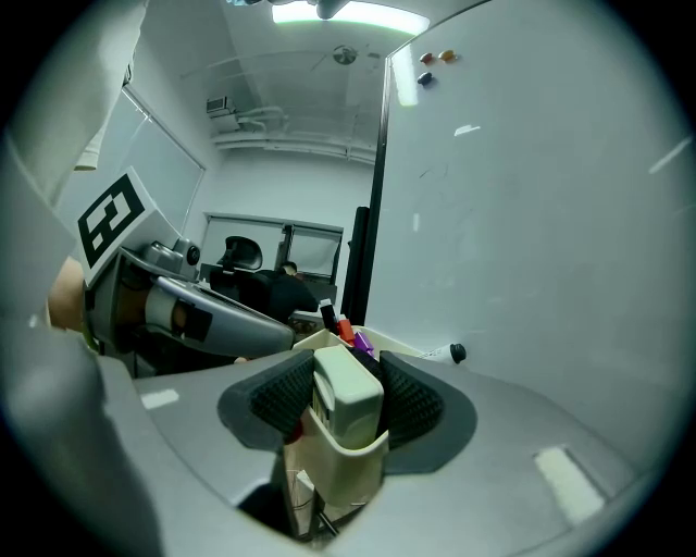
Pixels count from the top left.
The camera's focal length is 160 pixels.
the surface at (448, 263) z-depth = 12.8 centimeters.
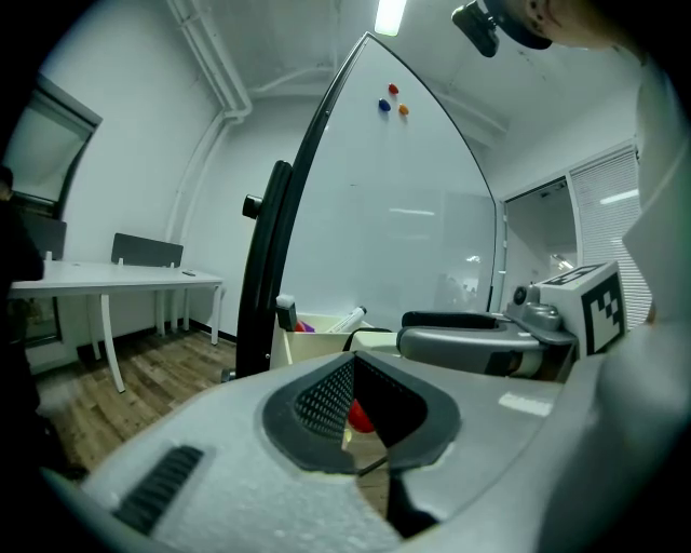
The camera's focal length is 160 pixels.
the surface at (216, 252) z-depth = 148.1 centimeters.
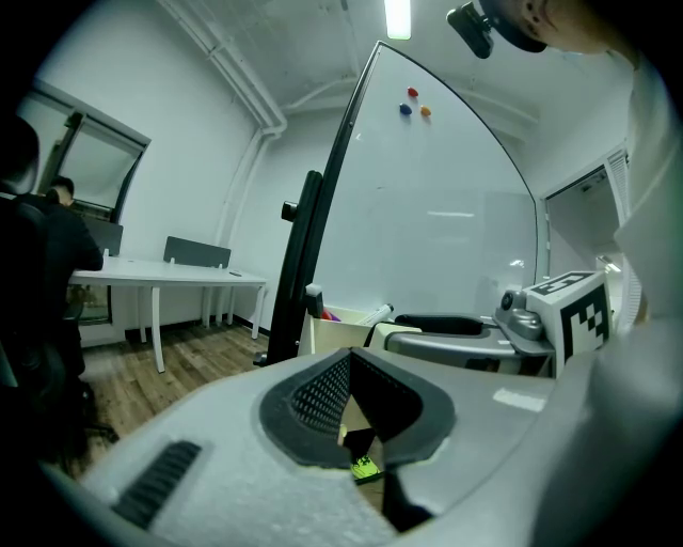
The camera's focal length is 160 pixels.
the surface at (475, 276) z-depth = 31.5 centimeters.
